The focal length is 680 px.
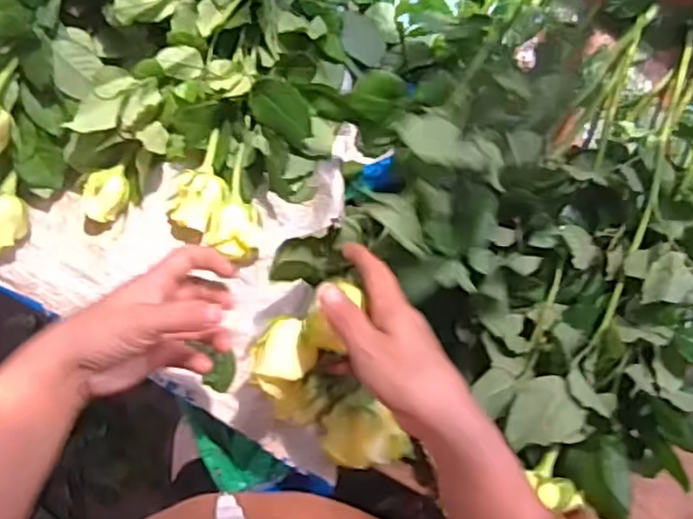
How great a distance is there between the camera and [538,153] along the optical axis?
0.524 meters

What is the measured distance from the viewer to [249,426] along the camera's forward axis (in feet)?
1.729

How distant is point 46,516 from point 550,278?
1096mm

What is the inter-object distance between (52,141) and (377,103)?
0.257 meters

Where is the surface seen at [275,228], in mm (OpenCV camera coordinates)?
(-59, -25, 563)

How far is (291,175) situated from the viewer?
56.1 centimetres

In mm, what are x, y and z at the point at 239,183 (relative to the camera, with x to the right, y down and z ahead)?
(-87, -61, 555)

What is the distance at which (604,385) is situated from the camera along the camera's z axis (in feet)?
1.688

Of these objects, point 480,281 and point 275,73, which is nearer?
point 480,281

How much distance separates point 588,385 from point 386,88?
26.3 centimetres

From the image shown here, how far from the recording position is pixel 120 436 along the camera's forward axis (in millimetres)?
1318

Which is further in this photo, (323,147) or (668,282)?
(323,147)

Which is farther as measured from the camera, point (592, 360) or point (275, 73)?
point (275, 73)

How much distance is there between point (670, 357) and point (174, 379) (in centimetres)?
39.5

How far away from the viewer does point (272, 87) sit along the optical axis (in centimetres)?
54.3

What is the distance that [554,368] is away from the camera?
0.489 m

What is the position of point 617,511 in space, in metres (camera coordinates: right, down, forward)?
(0.189, 0.176, 0.463)

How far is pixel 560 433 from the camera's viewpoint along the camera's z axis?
0.440 metres

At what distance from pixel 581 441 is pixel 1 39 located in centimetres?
50.2

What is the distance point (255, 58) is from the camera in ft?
1.874

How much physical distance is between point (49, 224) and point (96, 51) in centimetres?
14.4
